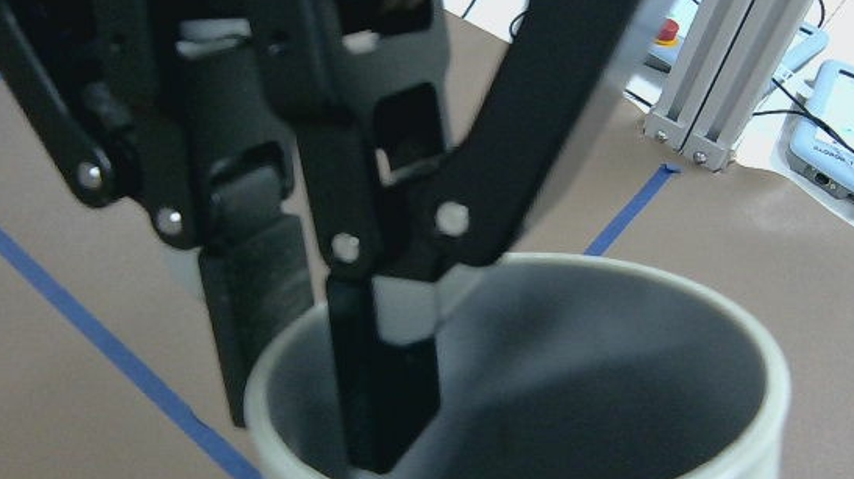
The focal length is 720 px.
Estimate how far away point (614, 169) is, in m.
0.53
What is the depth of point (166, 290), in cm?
40.0
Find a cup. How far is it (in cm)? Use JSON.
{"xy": [606, 428], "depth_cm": 15.7}
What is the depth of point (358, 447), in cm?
11.8
